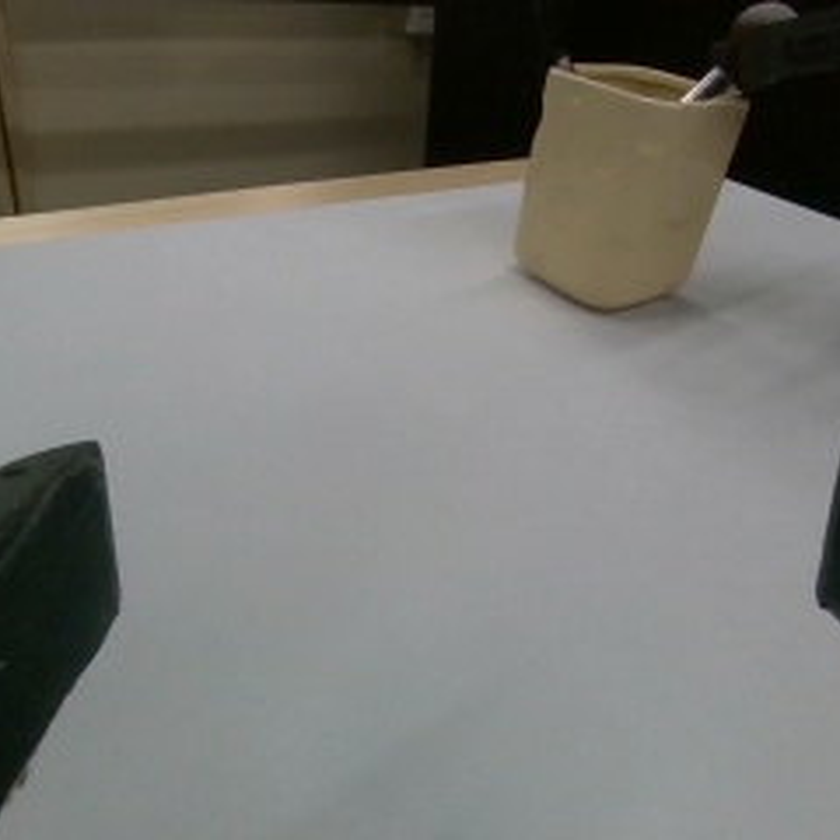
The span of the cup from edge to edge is 0.096 m.
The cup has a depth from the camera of 0.357 m.
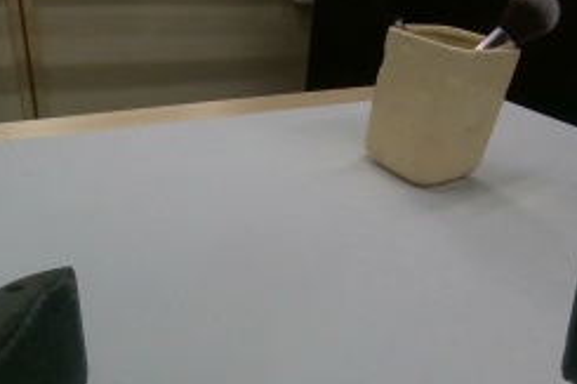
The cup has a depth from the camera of 0.366 m.
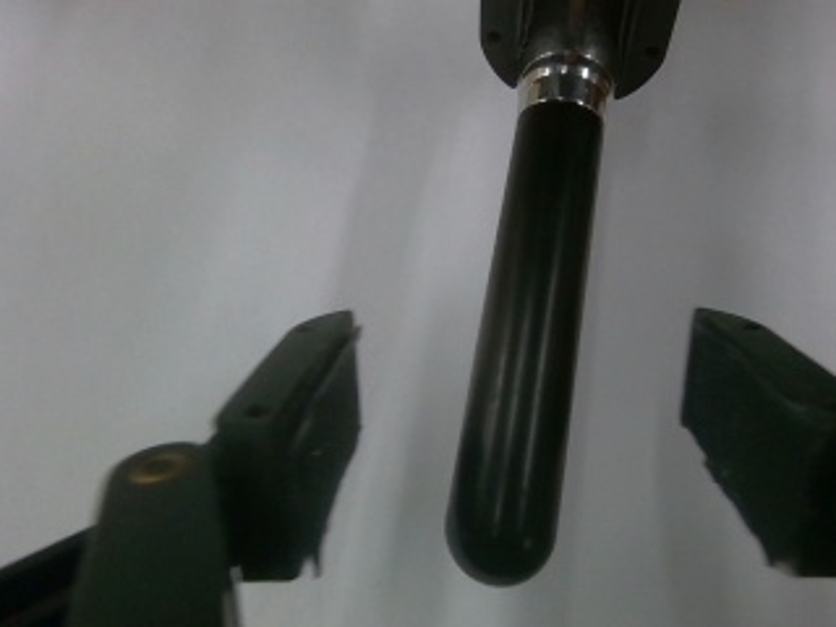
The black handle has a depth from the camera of 0.081 m.
